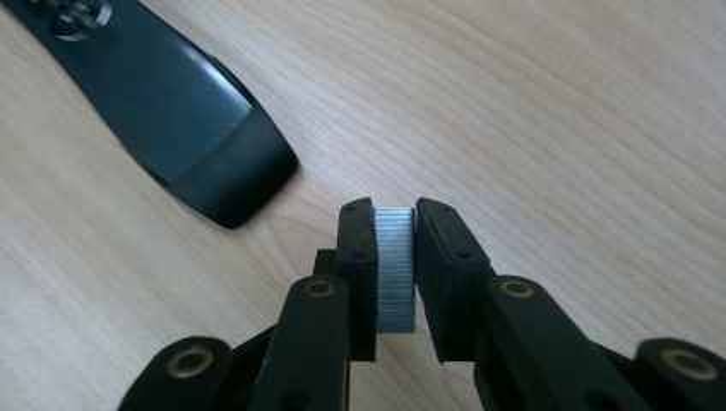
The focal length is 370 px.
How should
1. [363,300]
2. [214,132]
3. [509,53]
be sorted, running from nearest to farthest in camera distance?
1. [363,300]
2. [214,132]
3. [509,53]

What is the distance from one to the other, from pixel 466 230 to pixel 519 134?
0.085 metres

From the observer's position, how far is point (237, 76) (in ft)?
0.527

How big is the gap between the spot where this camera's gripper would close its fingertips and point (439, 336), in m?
0.038

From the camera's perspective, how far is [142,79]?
143 millimetres

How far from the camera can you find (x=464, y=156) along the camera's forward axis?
151 mm

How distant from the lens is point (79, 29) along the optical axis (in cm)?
14.8

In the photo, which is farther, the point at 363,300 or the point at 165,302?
the point at 165,302

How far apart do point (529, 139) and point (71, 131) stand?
0.635 ft

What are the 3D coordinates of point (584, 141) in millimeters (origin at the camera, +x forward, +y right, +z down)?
(151, 91, -27)

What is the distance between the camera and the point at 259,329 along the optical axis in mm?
141

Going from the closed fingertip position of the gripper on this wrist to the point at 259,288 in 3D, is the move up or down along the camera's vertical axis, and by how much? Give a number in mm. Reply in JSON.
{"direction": "down", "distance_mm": 24}

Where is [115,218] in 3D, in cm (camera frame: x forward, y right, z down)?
(15.1, -10.0, 0.5)

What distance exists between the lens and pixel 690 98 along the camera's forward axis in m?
0.153

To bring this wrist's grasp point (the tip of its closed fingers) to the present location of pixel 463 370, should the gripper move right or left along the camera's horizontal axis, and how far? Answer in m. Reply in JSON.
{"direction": "right", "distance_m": 0.028}

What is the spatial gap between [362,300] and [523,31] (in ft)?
0.474

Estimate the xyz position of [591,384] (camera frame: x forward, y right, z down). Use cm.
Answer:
(4.8, 3.0, 2.3)

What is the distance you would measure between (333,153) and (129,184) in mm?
86

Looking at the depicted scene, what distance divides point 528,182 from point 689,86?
8.1cm

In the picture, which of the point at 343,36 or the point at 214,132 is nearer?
the point at 214,132

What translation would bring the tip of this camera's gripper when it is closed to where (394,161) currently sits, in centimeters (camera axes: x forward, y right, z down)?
(3.9, 0.5, -2.6)

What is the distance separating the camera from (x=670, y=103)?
0.153 metres

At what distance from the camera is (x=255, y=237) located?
0.484ft

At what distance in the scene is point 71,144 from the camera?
0.157 m

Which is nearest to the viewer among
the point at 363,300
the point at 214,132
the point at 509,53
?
the point at 363,300

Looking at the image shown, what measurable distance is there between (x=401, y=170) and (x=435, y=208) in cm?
5.5
